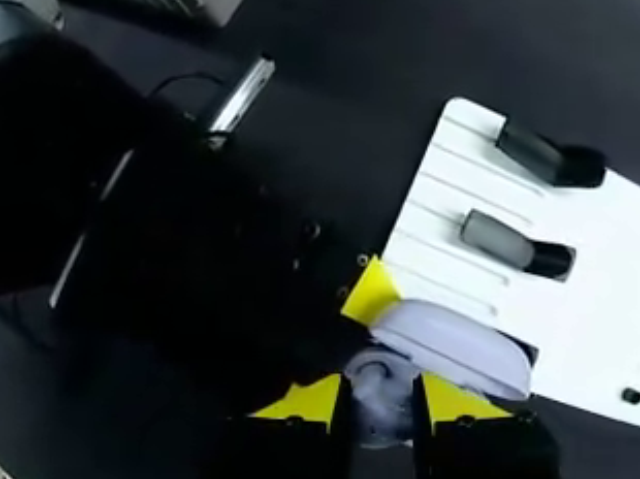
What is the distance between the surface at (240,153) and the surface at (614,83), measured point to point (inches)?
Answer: 10.8in.
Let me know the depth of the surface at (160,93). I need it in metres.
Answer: 0.298m.
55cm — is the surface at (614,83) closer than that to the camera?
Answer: Yes.
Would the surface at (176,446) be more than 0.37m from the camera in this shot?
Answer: No.
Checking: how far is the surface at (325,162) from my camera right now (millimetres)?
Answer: 276mm.
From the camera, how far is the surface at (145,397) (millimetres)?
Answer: 283mm.
